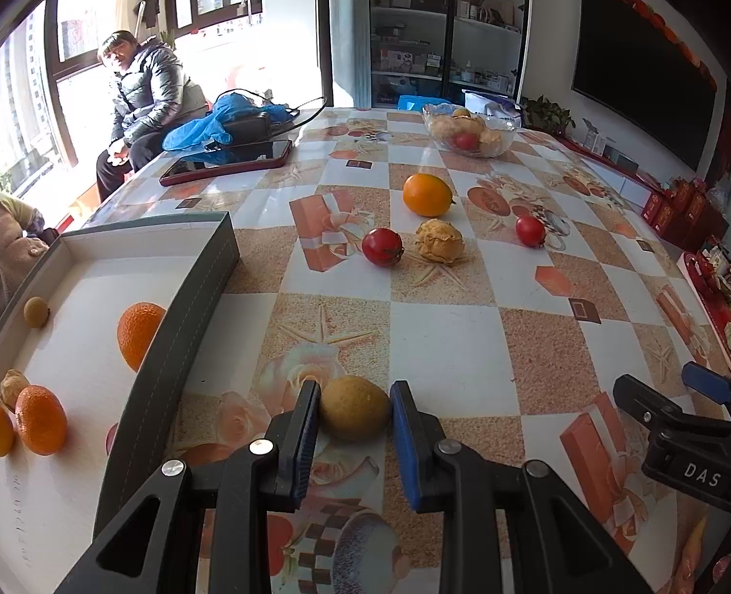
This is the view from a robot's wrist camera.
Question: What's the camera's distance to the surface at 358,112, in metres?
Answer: 0.464 metres

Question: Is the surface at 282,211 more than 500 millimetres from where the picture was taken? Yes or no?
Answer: No

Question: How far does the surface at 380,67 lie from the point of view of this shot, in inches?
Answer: 53.9 inches

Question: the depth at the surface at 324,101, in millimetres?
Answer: 1216 millimetres

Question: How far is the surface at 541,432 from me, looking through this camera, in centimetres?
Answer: 11.2 centimetres

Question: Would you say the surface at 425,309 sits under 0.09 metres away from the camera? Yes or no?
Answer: No

